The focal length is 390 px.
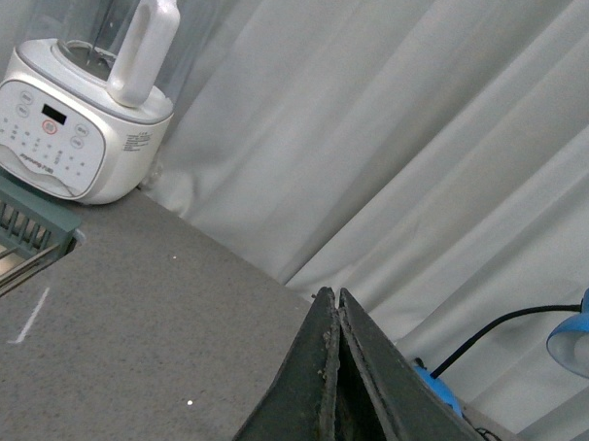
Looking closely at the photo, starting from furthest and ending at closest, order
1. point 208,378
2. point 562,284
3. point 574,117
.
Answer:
1. point 562,284
2. point 574,117
3. point 208,378

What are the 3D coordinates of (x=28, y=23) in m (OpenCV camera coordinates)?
(-0.351, -0.260, 0.512)

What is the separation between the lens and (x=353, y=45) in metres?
0.591

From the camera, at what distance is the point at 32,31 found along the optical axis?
516 mm

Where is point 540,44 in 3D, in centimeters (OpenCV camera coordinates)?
(34.8, -24.9, 55.0)

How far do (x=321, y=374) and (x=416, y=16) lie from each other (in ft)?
1.995

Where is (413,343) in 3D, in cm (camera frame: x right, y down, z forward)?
(23.7, 24.5, 76.6)

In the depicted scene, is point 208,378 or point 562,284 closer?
point 208,378

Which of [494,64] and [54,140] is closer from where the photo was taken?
[54,140]

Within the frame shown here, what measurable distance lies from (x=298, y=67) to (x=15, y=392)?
558mm

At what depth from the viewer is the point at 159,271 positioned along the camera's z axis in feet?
1.895

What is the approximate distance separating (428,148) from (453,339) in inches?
15.25

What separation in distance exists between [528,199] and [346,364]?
64.0 centimetres

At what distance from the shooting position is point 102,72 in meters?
0.546

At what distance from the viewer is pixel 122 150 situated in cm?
54.0

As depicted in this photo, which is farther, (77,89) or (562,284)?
(562,284)

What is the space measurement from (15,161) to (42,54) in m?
0.146

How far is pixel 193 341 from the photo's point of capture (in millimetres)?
512

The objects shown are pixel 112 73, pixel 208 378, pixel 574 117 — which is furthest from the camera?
pixel 574 117

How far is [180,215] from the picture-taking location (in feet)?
2.437

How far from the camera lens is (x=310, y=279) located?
0.737 meters

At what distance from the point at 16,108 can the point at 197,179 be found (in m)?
0.308

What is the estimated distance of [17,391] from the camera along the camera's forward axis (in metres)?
0.345
